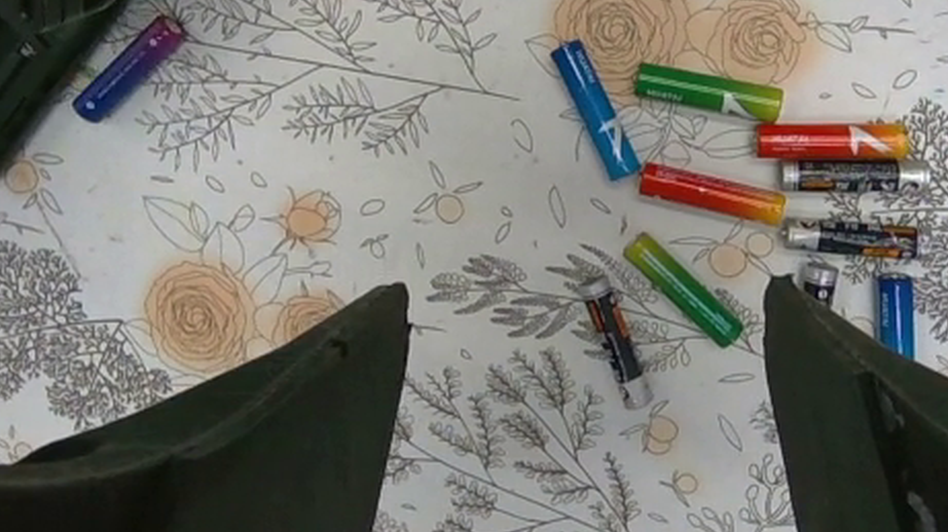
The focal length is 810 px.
Right or left: which way to slide the gripper toward the purple-blue battery at (161, 38)?
Left.

Along the direction of approach, how far does the purple-blue battery at (161, 38) lie ahead of the tips? Roughly is fine.
5 in.

What's the horizontal offset of the blue-purple battery at (895, 329) from the tool tip in this view? Roughly is fine.
4 in right.

